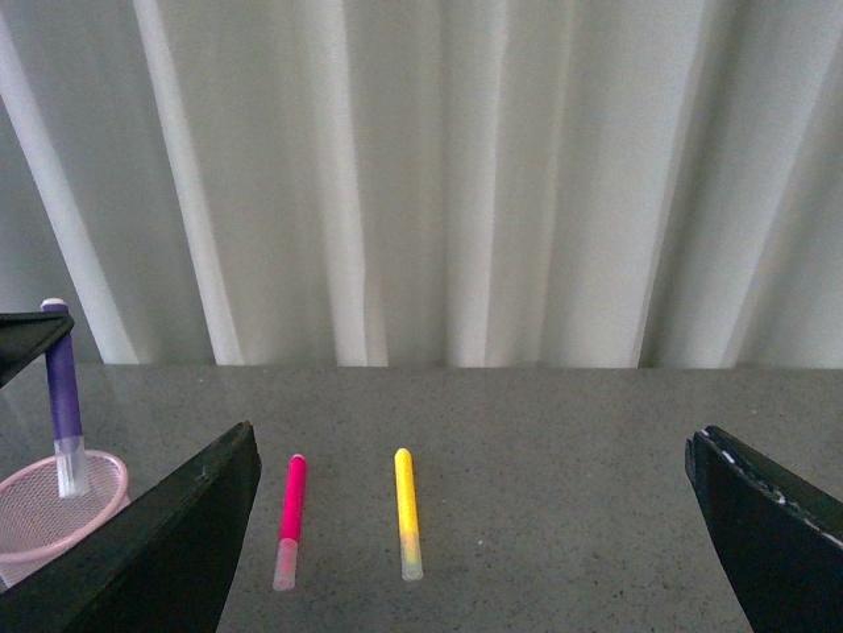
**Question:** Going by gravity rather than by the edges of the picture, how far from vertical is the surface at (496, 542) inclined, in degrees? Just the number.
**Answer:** 90

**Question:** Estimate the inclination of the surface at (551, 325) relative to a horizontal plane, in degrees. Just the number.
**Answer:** 87

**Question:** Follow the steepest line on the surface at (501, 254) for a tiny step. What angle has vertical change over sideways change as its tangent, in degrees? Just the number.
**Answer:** 89

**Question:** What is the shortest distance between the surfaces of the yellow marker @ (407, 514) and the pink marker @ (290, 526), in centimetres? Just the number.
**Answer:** 8.0

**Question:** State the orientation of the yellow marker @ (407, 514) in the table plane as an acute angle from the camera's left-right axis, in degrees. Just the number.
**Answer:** 85

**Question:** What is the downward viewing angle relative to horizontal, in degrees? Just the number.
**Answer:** 28

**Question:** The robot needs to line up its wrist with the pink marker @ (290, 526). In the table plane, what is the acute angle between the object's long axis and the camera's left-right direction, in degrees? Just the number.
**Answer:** 84

